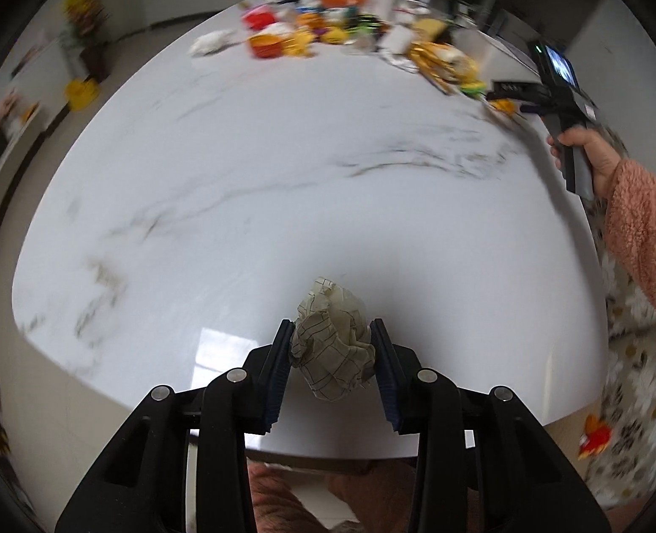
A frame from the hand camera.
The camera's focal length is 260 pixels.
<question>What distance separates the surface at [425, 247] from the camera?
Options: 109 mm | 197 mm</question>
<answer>197 mm</answer>
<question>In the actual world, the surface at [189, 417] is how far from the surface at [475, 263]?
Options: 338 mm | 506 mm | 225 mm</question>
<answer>225 mm</answer>
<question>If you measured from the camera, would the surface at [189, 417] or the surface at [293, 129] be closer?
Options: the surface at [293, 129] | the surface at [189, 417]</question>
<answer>the surface at [189, 417]</answer>
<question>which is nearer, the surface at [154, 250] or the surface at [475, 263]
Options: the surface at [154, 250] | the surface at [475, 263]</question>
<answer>the surface at [154, 250]</answer>
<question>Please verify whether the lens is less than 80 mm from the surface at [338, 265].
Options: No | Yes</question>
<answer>No</answer>
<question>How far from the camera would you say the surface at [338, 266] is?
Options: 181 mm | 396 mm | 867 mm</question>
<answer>181 mm</answer>
